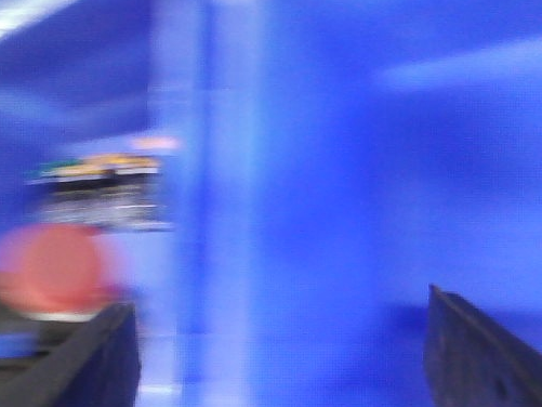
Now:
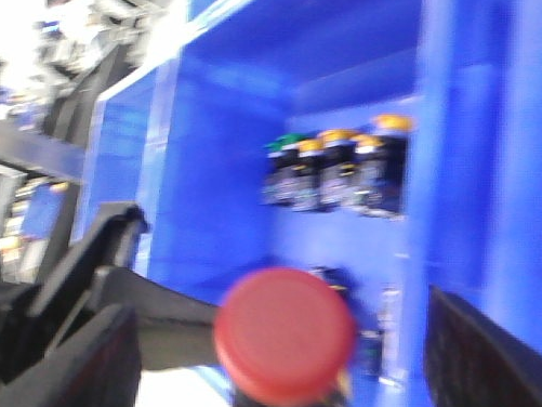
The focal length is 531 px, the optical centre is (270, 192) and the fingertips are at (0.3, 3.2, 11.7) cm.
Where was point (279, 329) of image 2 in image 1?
[58, 263]
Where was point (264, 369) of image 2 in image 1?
[52, 289]
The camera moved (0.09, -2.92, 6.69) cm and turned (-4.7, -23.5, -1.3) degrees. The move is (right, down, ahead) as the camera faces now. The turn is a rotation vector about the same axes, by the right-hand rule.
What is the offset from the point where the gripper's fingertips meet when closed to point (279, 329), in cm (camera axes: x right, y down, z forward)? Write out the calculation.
Match in image 1: (58, 263)
Lens distortion: small
Without the rotation = (58, 263) rotated by (4.7, 23.5, 1.3) degrees = (286, 213)
Parallax in y = 213 - 329 = -116 px
Pixels from centre = 213 - 192 = 21 px
Depth = (focal length * move down - pixels from centre * move ahead) / parallax = (531 * (-2.92) - 21 * 6.69) / (-116) = (-1550.52 - 140.49) / (-116) = -1691.01 / (-116) = 14.6 cm
Right of the camera = (x - centre x) * depth / focal length = (279 - 270) * 14.6 / 531 = 0.2 cm
Down from the camera = (y - centre y) * depth / focal length = (329 - 192) * 14.6 / 531 = 3.8 cm
From the fingertips = (right, down, depth) - fingertips = (0.2, 3.8, 14.6) - (0.3, 3.2, 11.7) = (-0.1, 0.6, 2.9) cm
Would the fingertips close on that exact spot? no
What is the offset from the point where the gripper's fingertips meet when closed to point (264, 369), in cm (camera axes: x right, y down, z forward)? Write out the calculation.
Match in image 1: (52, 289)
Lens distortion: small
Without the rotation = (52, 289) rotated by (4.7, 23.5, 1.3) degrees = (281, 236)
Parallax in y = 236 - 369 = -133 px
Pixels from centre = 236 - 192 = 44 px
Depth = (focal length * move down - pixels from centre * move ahead) / parallax = (531 * (-2.92) - 44 * 6.69) / (-133) = (-1550.52 - 294.36) / (-133) = -1844.88 / (-133) = 13.9 cm
Right of the camera = (x - centre x) * depth / focal length = (264 - 270) * 13.9 / 531 = -0.2 cm
Down from the camera = (y - centre y) * depth / focal length = (369 - 192) * 13.9 / 531 = 4.6 cm
From the fingertips = (right, down, depth) - fingertips = (-0.2, 4.6, 13.9) - (0.3, 3.2, 11.7) = (-0.5, 1.4, 2.2) cm
Would the fingertips close on that exact spot? no
